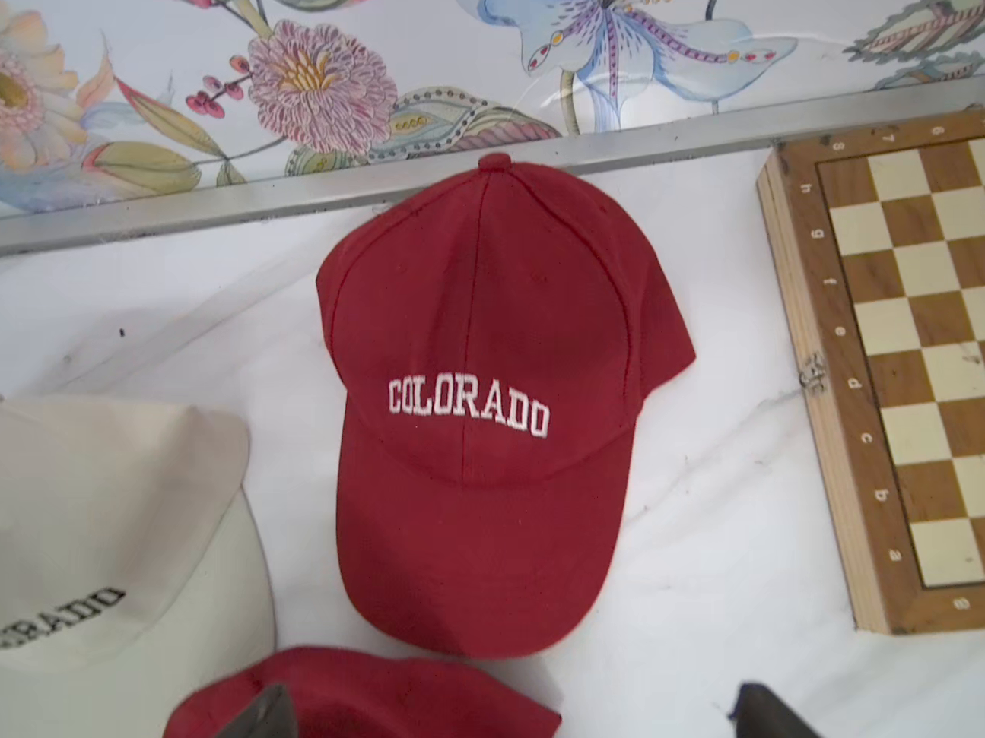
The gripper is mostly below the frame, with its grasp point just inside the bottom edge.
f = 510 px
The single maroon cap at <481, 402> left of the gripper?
Yes
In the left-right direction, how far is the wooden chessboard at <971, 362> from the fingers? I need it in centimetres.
From here, 21.8cm to the right.
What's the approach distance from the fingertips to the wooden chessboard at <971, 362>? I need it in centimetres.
I'd say 17.0cm.
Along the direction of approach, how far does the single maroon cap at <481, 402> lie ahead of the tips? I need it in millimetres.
147mm in the pointing direction.
